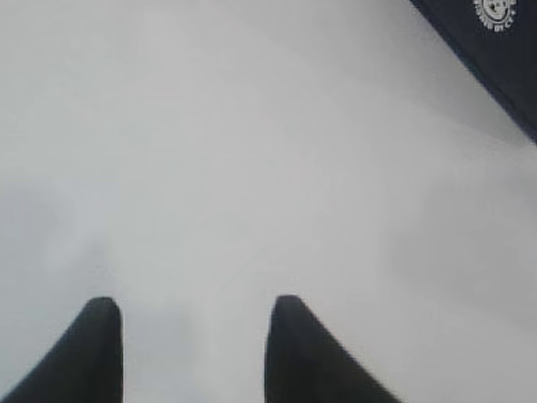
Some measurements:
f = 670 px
### I'd like to know the vertical offset, gripper frame, from my fingers' line to the little round white logo. Measure in mm. No need to be exact. Don't use digits.
Up: twenty-one millimetres.

### The little round white logo is on the left or the right of the end effector?
Right.

### Along the tool's pointing axis, how far past the tip is the little round white logo, in mm? No need to be exact. Don't use digits.
Three hundred six millimetres.

